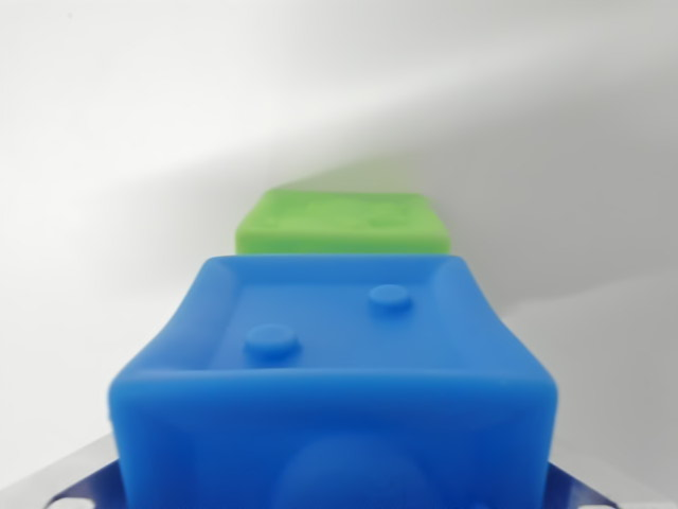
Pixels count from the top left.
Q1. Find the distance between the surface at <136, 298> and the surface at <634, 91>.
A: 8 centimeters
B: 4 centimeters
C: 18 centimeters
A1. C

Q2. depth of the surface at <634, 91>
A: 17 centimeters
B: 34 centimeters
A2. A

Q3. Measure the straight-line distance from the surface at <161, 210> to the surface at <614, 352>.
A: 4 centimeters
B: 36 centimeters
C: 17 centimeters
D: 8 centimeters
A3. C

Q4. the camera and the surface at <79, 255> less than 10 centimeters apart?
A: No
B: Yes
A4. A

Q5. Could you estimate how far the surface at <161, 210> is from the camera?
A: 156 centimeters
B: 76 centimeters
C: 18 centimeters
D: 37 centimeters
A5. C

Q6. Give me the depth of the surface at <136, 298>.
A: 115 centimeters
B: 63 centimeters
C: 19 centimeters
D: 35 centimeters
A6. C

